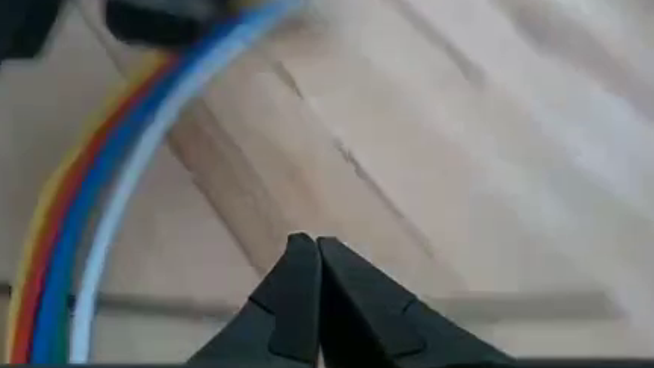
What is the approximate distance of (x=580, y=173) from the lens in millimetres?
228

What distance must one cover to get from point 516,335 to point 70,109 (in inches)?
7.09

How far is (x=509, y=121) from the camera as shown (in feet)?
0.768

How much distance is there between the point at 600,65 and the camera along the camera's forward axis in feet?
0.907

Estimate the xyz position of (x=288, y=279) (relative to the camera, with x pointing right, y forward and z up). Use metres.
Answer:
(-0.007, 0.081, -0.016)

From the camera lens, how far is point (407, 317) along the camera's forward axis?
0.230ft

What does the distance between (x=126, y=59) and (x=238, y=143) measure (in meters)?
0.060

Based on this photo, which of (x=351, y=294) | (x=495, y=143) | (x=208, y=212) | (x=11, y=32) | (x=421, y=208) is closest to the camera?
(x=351, y=294)

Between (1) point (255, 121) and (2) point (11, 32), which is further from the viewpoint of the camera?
(1) point (255, 121)

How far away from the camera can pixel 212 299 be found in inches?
6.03

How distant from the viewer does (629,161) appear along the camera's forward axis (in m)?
0.240

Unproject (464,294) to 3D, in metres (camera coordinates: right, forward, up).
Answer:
(0.048, 0.179, -0.039)

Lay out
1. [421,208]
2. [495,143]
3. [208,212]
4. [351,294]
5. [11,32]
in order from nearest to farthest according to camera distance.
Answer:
[351,294] → [11,32] → [208,212] → [421,208] → [495,143]

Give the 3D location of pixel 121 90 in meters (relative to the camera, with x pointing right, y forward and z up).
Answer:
(-0.081, 0.185, 0.037)

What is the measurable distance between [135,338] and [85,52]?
0.119 m

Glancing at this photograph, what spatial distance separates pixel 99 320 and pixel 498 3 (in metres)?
0.261

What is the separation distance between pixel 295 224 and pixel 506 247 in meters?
0.082

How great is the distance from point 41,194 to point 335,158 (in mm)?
108

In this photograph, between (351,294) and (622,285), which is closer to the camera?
(351,294)

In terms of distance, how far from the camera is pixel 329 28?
0.237m

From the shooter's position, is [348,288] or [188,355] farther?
[188,355]

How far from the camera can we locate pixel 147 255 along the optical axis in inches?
6.08

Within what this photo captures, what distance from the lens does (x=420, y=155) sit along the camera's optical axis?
0.208m
